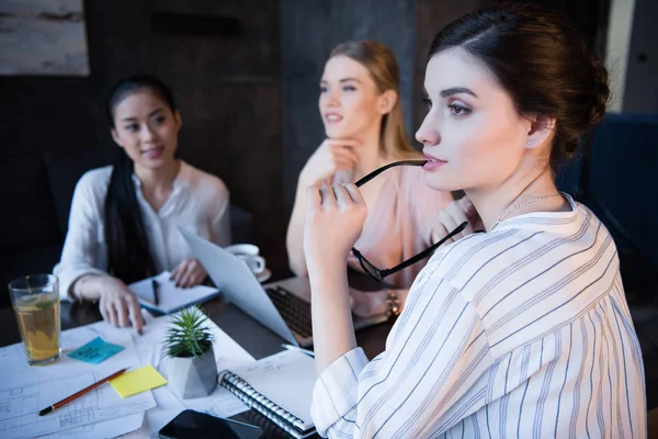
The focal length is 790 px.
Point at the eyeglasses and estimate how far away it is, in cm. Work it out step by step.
Pixel: (413, 258)
Opposite edges: (395, 272), (404, 160)
Size in the image = sqrt((404 - 395)**2 + (272 - 160)**2) = 112 px
True size ~ 15.9 cm
Distance from the camera = focal length * true size / size in the image = 790 * 15.9 / 112 = 112.2 cm
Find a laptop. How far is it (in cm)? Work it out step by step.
Pixel: (272, 295)
Opposite edges: (180, 229), (382, 322)
Size in the image = sqrt((382 - 180)**2 + (322 - 229)**2) = 222 px
True size ~ 37.9 cm
Distance from the camera = focal length * true size / size in the image = 790 * 37.9 / 222 = 134.9 cm
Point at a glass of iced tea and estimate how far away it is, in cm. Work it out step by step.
Pixel: (37, 316)
Opposite edges: (32, 274), (44, 363)
Size in the image = sqrt((44 - 32)**2 + (363 - 274)**2) = 90 px
True size ~ 13.9 cm
Distance from the camera = focal length * true size / size in the image = 790 * 13.9 / 90 = 122.0 cm
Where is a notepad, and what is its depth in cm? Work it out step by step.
Pixel: (170, 294)
Opposite edges: (131, 290), (217, 294)
Size in the image = sqrt((217 - 131)**2 + (294 - 290)**2) = 86 px
True size ~ 16.1 cm
Distance from the camera = focal length * true size / size in the image = 790 * 16.1 / 86 = 147.9 cm
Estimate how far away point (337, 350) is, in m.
1.031
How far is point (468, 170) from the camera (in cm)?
102.6
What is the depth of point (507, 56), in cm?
99.5
